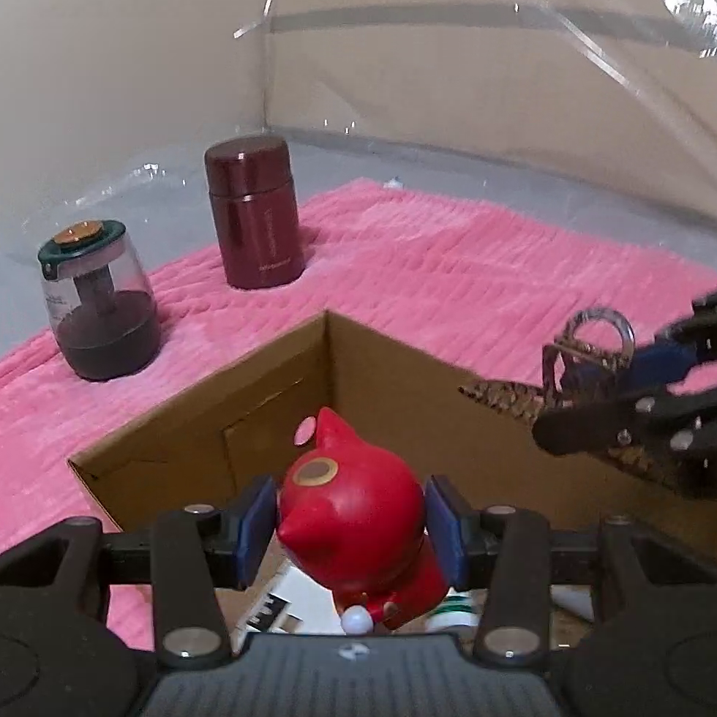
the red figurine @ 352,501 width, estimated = 3.8 centimeters.
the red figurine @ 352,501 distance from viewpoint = 13.0 centimeters.
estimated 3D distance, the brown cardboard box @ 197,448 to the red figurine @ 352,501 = 23.2 centimeters.
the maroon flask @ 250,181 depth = 64.6 centimeters.
